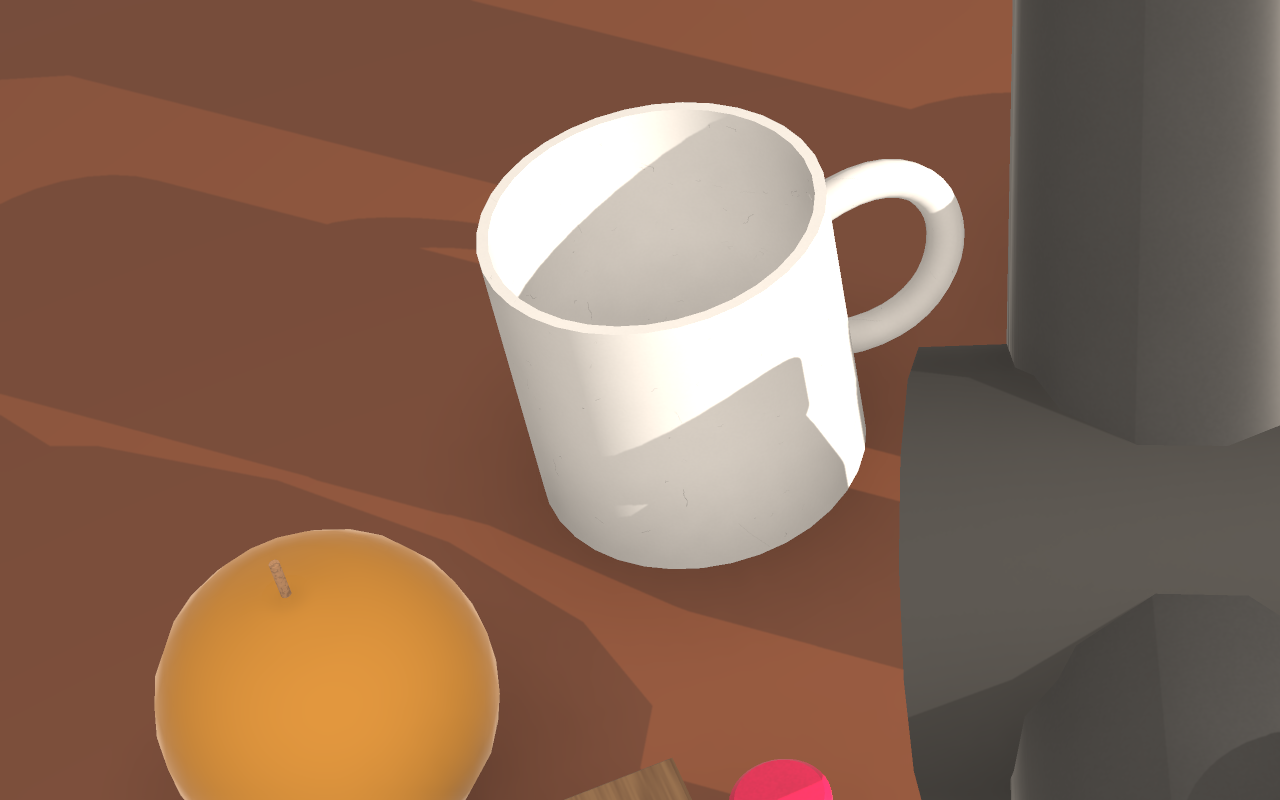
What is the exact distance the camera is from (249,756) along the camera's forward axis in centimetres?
58.3

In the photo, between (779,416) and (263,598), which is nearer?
(263,598)

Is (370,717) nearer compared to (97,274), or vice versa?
(370,717)

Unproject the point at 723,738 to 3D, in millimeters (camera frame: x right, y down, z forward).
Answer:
(20, 82, 638)

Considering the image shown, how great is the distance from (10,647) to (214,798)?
135mm

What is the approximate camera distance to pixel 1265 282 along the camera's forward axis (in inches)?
17.64

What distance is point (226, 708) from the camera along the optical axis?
585mm

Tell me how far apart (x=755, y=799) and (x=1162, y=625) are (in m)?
0.174

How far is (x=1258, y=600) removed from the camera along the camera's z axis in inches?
17.41

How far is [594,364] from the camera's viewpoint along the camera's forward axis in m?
0.634

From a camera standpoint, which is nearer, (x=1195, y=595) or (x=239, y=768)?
(x=1195, y=595)

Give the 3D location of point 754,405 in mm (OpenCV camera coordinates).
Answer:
(28, 1, 647)

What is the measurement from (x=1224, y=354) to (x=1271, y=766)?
2.84 inches

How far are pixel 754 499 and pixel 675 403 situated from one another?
0.137ft

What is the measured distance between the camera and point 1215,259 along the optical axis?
0.447m

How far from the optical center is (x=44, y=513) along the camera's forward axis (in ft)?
2.426

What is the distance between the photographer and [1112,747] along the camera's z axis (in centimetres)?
43.3

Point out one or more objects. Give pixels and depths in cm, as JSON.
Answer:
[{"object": "mug", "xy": [721, 383], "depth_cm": 63.8}]
